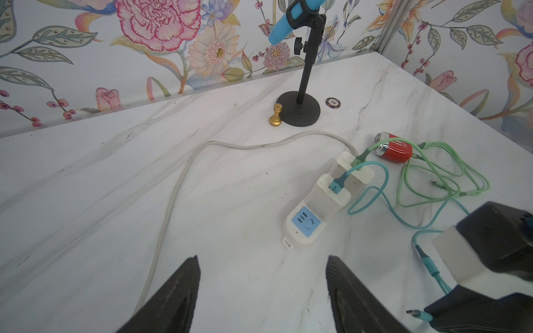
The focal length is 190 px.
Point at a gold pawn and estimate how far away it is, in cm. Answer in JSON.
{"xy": [274, 119], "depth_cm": 42.6}
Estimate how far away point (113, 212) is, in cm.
29.7
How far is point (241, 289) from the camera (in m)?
0.255
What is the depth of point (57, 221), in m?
0.283
